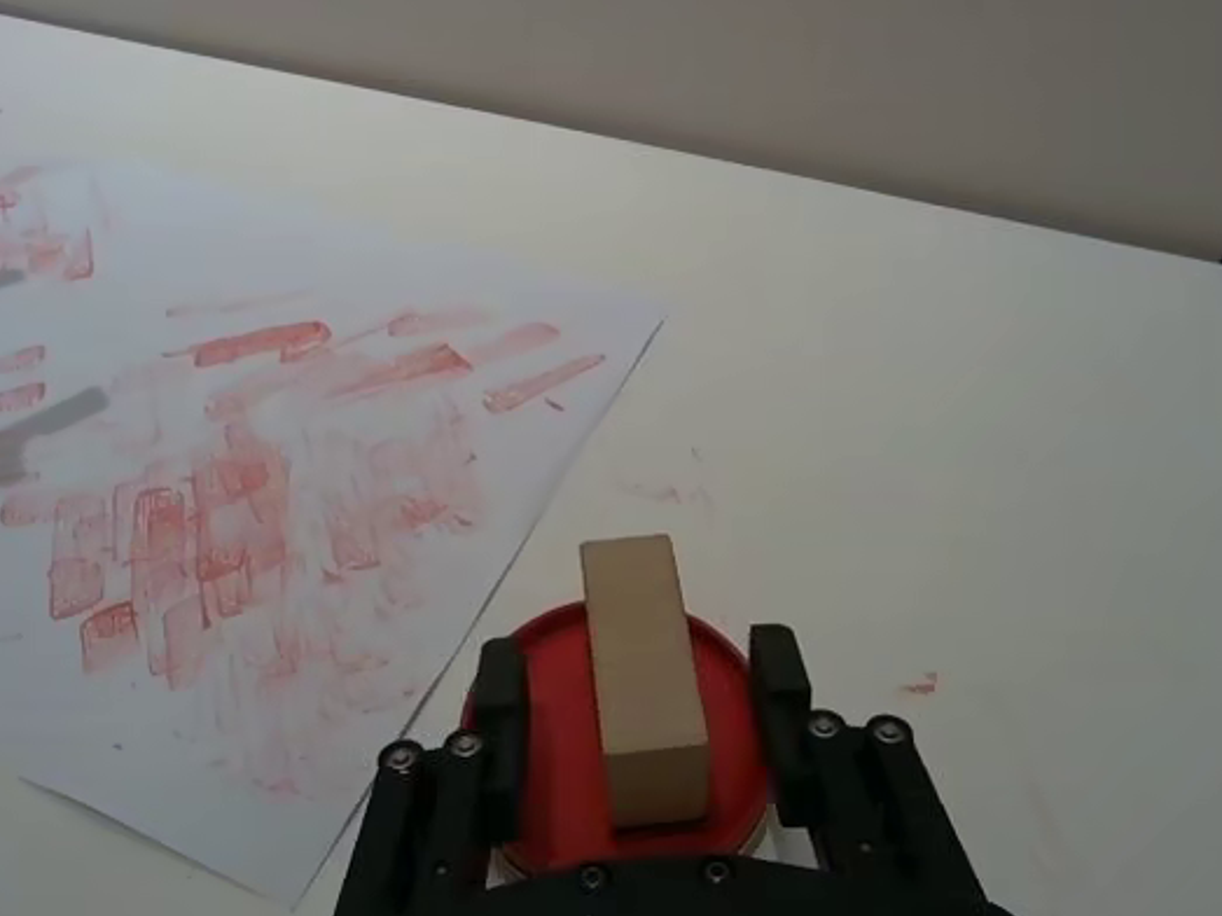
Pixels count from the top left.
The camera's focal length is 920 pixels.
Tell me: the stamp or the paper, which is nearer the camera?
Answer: stamp
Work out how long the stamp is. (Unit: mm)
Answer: 49
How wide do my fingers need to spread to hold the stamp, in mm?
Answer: 17
